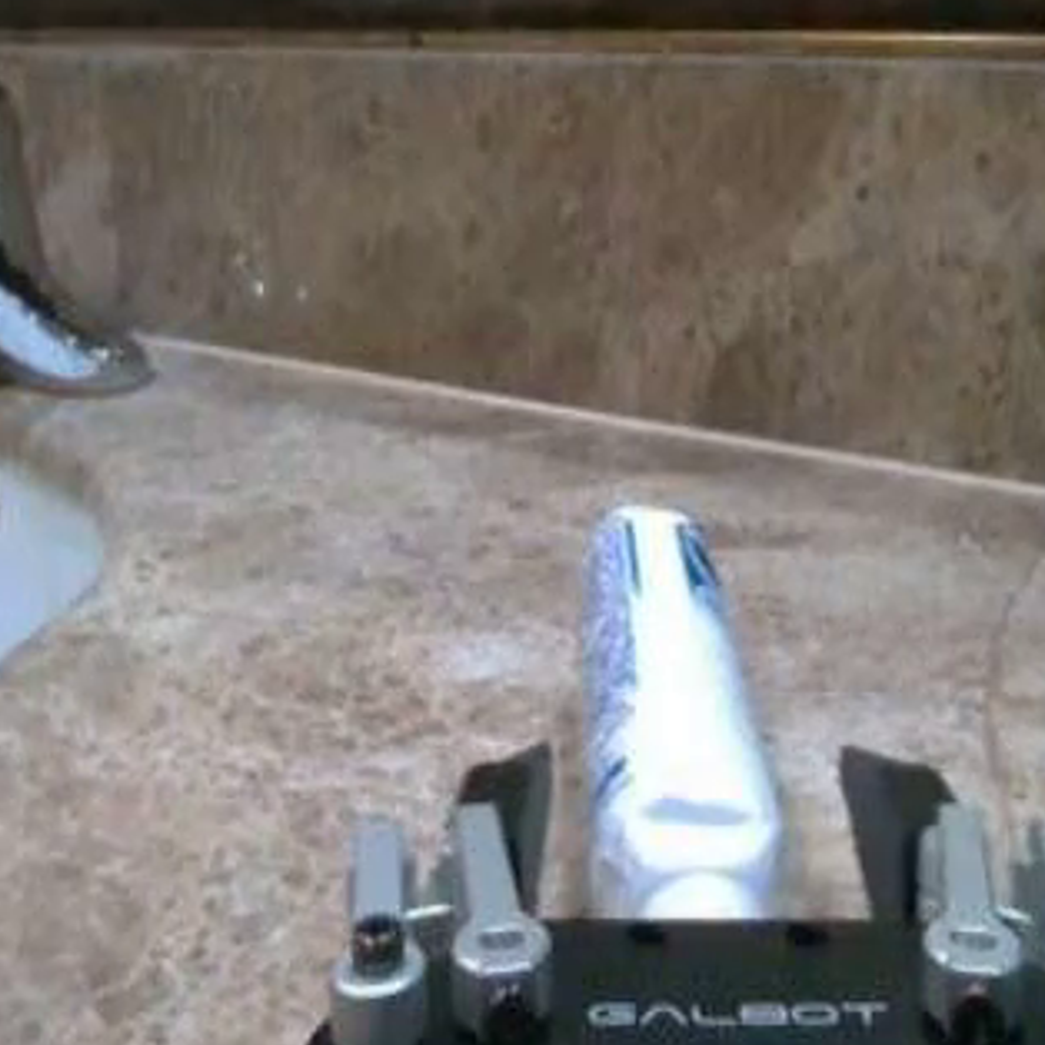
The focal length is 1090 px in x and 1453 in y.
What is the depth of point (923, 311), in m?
0.432
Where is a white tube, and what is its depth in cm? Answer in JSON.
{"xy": [683, 793], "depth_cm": 21.0}
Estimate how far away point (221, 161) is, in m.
0.572
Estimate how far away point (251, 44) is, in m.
0.552
